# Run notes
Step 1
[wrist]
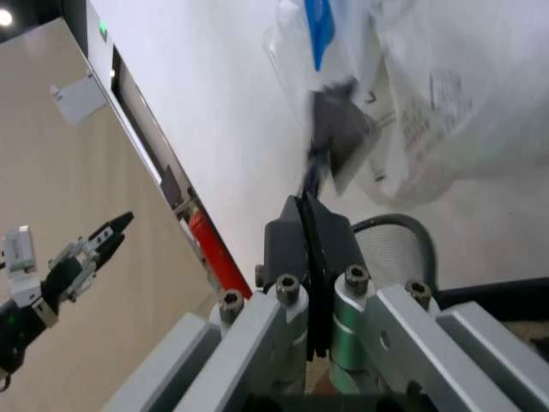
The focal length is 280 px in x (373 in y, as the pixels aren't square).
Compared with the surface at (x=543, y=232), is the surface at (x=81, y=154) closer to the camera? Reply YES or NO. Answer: NO
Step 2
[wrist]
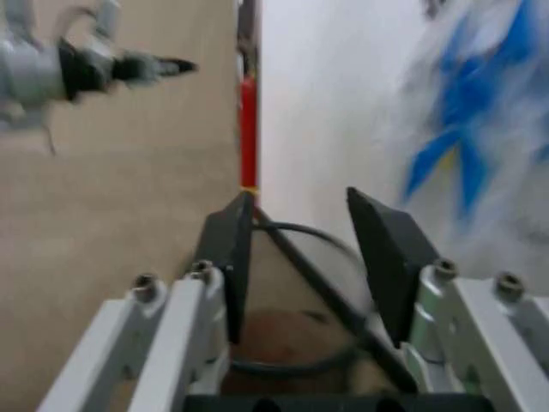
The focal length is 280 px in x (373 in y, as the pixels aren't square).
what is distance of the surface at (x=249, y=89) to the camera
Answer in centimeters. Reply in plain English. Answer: The surface at (x=249, y=89) sits about 108.5 cm away.
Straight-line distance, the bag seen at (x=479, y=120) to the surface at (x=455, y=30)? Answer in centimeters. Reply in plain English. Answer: Roughly 10.2 cm.
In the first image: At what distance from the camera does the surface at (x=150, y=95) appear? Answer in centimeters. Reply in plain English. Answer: Approximately 93.7 cm.
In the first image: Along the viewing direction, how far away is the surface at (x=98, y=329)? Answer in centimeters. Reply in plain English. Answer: 193.0 cm or so.
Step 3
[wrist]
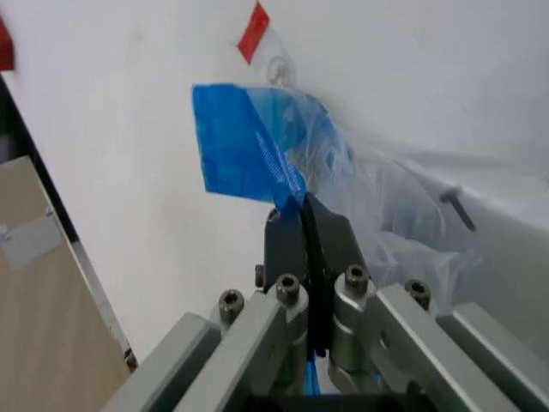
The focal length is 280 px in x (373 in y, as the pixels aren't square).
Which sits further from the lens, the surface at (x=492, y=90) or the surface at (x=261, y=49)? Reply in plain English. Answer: The more distant is the surface at (x=261, y=49).
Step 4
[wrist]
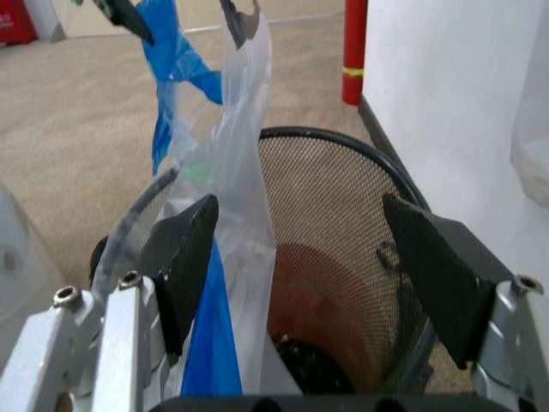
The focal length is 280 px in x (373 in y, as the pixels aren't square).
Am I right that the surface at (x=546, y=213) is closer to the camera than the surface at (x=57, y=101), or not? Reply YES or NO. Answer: YES
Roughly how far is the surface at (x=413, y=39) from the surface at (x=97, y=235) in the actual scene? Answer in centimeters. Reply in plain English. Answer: About 77.6 cm, straight-line.
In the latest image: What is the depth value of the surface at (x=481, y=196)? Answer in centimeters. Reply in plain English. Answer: I'd estimate 38.3 cm.
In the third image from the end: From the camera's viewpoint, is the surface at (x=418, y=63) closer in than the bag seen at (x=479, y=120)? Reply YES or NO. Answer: NO
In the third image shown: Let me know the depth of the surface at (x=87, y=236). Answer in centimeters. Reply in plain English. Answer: Around 79.9 cm.
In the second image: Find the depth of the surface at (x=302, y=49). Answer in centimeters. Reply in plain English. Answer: Roughly 76.2 cm.
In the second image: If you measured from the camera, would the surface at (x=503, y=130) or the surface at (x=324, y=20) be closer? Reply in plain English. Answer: The surface at (x=503, y=130) is closer to the camera.
